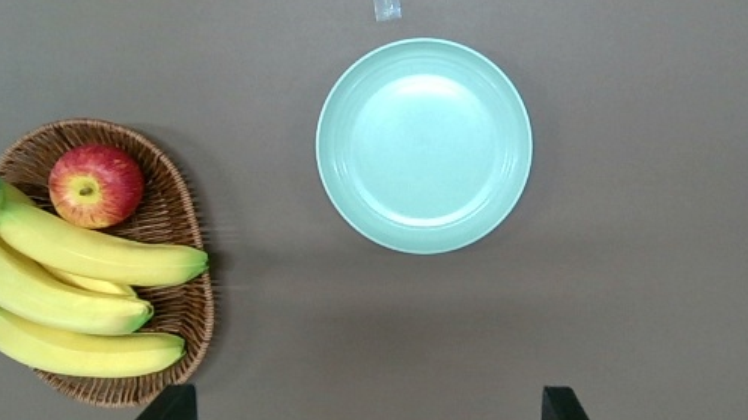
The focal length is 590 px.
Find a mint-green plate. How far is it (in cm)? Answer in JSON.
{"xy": [425, 145], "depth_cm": 55.3}
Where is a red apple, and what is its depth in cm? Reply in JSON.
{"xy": [97, 182], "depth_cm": 48.9}
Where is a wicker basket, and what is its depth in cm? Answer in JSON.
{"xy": [164, 217], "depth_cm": 54.9}
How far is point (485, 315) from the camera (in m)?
0.57
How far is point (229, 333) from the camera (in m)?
0.58
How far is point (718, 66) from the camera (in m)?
0.54
